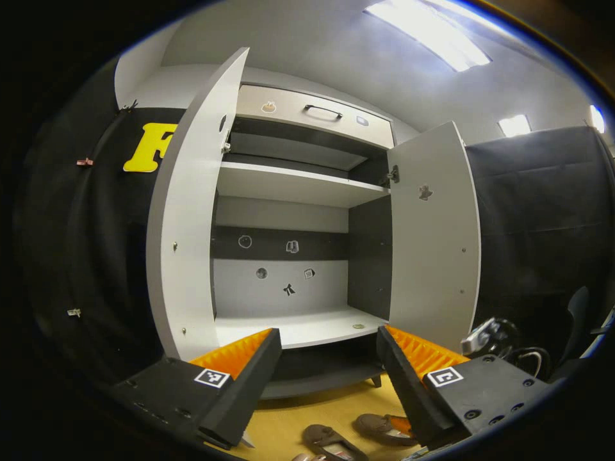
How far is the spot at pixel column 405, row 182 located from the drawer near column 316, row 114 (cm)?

33.2cm or so.

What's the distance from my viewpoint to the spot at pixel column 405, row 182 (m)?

I'd say 0.494m.

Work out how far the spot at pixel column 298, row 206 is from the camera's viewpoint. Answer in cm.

Roughly 73.6cm from the viewpoint.

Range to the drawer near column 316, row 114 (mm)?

It's 499mm away.

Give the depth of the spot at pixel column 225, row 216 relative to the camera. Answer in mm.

Depth: 647mm.

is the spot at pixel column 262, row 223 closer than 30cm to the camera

no

